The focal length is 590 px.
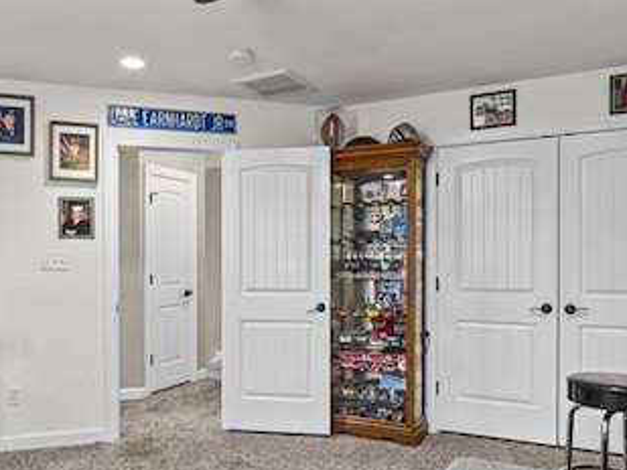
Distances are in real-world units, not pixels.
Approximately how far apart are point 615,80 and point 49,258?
3.74 meters

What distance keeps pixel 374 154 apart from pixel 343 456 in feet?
6.54

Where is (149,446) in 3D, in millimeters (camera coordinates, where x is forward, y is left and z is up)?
(3731, 1081, -1391)

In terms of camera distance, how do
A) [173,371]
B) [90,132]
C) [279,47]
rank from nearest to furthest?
[279,47] → [90,132] → [173,371]

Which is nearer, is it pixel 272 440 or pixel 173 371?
pixel 272 440

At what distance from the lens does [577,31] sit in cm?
319

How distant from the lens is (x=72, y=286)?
3853 mm

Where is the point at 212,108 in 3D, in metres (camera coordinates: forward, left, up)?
(4.29, 0.74, 0.91)

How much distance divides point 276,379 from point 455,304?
1.35 metres

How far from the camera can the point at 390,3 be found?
2790mm

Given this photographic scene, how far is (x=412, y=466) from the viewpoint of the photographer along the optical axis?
3.44 m

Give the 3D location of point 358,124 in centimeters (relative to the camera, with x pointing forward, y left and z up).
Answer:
(450, -32, 82)

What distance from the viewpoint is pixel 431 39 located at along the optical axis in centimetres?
326

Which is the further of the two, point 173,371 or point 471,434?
point 173,371

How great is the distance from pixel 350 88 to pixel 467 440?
2.51 m

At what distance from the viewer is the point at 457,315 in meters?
4.16

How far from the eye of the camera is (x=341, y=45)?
10.9ft

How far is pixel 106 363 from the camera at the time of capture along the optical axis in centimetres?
391

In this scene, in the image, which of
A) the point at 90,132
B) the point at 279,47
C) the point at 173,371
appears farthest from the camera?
the point at 173,371

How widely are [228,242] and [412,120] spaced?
1586 millimetres

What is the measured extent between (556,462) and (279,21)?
297 centimetres

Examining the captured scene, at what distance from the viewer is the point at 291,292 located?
4.14 m

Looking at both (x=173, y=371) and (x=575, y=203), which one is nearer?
(x=575, y=203)
